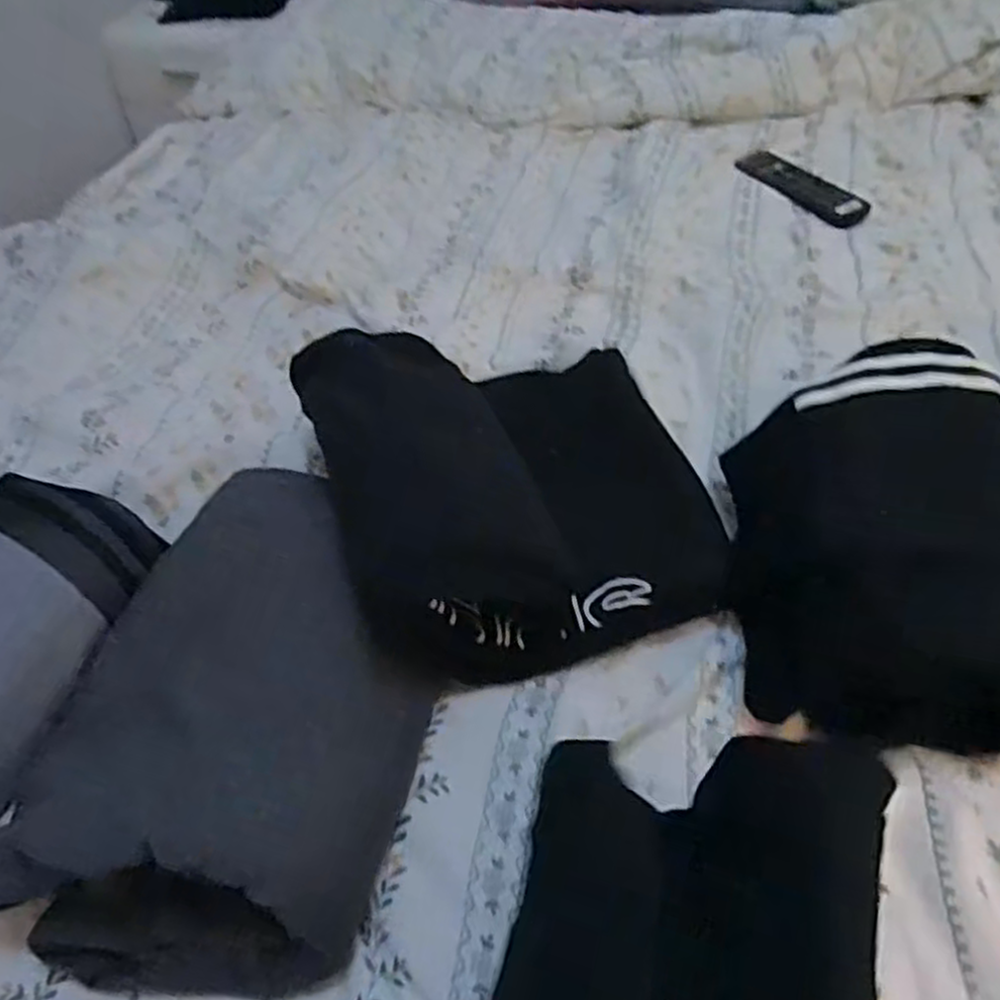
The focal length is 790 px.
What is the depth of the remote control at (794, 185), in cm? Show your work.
Opposite edges: (741, 158), (863, 221)
True size parallel to the image plane ≈ 14.9 cm
Size in the image = √((863 - 741)² + (221 - 158)²) = 137 px
Distance = focal length × true size / size in the image = 790 × 14.9 / 137 = 85.9 cm
